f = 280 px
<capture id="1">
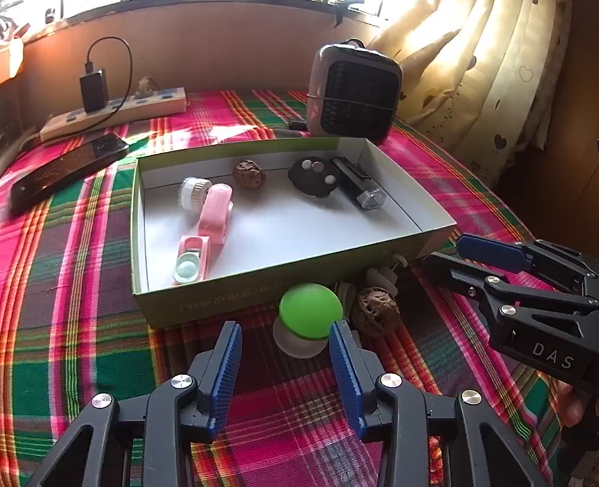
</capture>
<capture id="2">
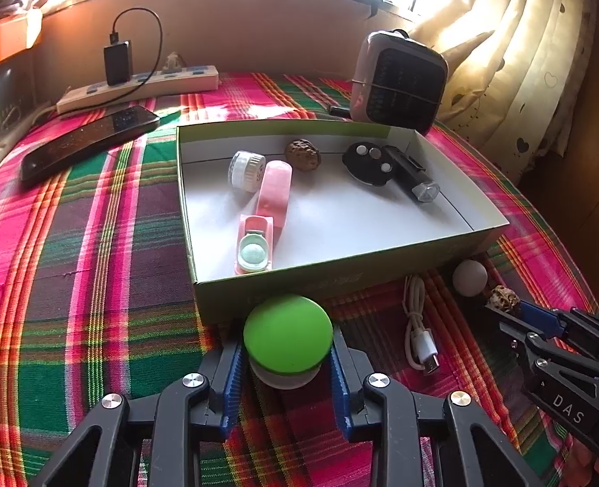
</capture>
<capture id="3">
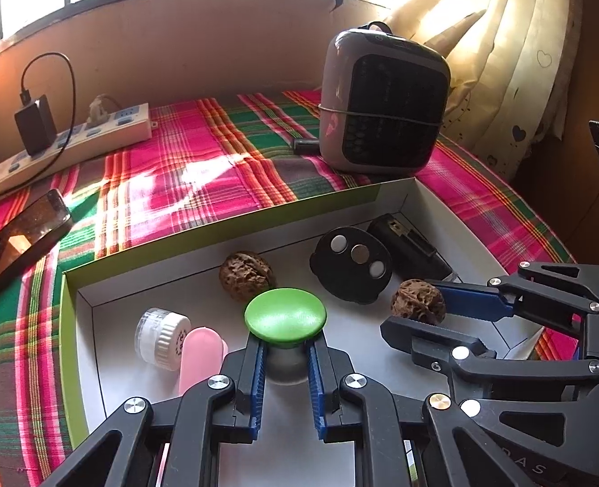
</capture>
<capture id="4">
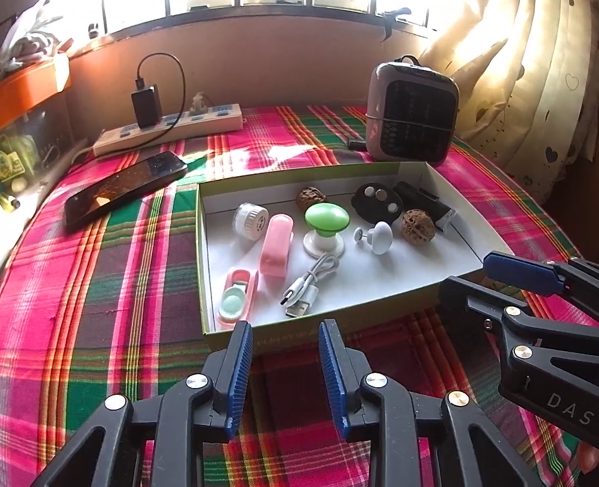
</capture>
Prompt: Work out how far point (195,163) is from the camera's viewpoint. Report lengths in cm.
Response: 32 cm.

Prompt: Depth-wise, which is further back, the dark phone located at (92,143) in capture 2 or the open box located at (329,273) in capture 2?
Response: The dark phone.

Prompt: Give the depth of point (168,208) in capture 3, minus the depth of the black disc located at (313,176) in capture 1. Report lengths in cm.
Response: -5 cm.

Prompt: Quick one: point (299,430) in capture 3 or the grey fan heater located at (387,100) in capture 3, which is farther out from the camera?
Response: The grey fan heater located at (387,100) in capture 3.

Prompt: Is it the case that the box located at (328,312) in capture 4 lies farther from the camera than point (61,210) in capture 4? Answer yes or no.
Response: No.

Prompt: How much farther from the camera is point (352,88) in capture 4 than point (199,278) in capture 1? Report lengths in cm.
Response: 38 cm.

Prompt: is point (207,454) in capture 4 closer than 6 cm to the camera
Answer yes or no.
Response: No.

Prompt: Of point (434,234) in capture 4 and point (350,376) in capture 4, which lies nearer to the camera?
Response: Point (350,376) in capture 4.

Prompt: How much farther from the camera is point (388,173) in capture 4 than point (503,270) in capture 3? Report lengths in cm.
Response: 13 cm.

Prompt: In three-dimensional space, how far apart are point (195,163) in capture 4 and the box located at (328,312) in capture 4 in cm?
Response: 27 cm.

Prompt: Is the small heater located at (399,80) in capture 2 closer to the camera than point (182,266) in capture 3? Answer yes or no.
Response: No.

